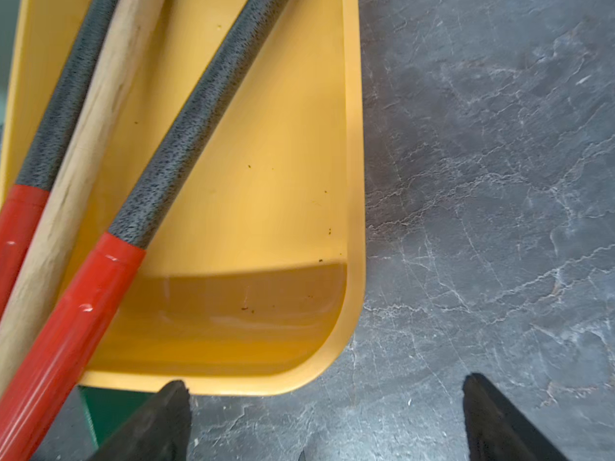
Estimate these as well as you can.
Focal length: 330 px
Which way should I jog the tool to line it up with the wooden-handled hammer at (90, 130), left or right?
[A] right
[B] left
B

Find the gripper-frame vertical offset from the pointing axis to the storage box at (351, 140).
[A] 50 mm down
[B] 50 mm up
B

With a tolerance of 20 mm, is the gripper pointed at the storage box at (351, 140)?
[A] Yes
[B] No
B

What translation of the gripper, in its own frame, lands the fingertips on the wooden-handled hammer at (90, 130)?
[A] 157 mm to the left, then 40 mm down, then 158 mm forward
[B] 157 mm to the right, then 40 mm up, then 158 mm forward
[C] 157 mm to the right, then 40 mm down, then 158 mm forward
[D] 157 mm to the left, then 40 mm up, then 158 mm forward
D

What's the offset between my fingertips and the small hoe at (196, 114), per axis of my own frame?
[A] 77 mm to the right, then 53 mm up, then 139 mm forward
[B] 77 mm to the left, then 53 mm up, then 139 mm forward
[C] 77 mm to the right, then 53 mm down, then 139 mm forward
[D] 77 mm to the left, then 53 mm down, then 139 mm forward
B

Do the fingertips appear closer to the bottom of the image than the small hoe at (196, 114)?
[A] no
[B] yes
B

